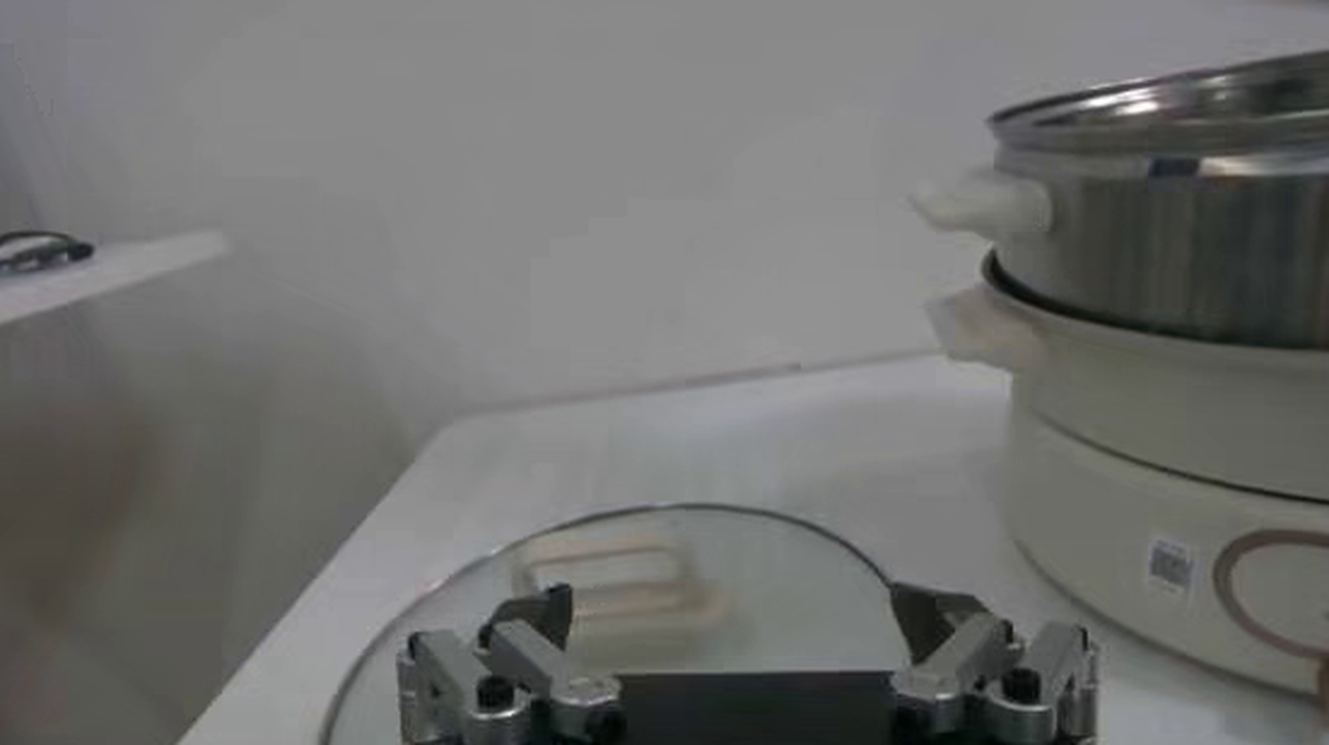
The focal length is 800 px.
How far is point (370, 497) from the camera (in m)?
0.81
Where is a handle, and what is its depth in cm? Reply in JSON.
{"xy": [999, 206], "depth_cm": 32.7}
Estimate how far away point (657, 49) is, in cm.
64.0
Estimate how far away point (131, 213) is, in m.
0.71
